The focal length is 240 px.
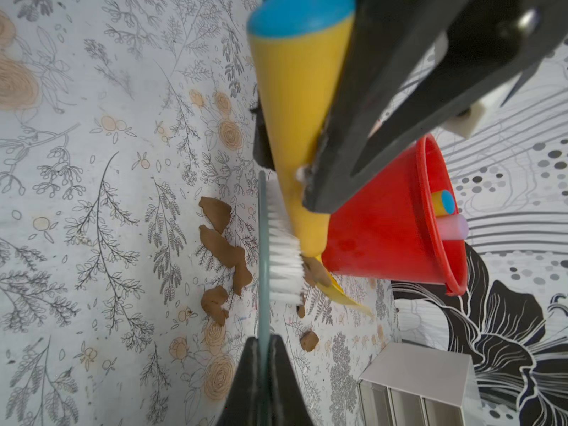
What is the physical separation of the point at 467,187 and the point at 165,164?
64.6 cm

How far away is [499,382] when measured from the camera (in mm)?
559

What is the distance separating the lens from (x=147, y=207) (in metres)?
0.213

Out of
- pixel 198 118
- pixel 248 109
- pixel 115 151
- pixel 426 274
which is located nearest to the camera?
pixel 115 151

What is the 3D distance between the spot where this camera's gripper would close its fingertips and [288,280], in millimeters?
28

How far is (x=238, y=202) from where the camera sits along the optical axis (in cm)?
30.1

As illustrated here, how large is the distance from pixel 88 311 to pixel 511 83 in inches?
11.10

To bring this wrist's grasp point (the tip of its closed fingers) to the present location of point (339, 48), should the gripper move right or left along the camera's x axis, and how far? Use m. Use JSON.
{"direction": "right", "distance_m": 0.019}

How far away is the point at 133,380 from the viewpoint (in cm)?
18.2

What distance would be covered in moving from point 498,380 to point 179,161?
762 mm

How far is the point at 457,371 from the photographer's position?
1.424 feet

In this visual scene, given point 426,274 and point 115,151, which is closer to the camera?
point 115,151

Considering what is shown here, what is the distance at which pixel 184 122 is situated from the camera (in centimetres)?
25.9

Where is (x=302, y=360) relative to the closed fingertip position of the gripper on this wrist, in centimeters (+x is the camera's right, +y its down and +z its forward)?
(3.3, 14.3, 24.5)

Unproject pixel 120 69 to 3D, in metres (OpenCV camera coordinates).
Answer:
(-0.157, -0.128, 0.215)

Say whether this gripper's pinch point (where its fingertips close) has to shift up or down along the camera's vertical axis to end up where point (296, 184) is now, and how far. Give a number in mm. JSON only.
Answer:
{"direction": "up", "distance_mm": 60}

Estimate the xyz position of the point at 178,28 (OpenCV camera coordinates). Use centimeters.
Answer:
(-12.7, -20.5, 27.5)

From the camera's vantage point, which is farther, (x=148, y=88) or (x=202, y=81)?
(x=202, y=81)

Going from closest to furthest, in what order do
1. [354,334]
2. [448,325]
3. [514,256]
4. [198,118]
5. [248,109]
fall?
1. [198,118]
2. [248,109]
3. [354,334]
4. [514,256]
5. [448,325]

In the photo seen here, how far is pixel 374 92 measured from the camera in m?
0.054

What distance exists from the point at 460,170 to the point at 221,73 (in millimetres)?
572

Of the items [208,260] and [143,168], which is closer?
[143,168]

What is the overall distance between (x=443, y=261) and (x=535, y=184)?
42.5cm

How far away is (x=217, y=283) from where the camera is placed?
257 mm

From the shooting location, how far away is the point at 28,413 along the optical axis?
5.39 inches

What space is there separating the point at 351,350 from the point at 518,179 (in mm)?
479

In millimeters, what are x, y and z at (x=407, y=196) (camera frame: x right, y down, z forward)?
(143, -18, 293)
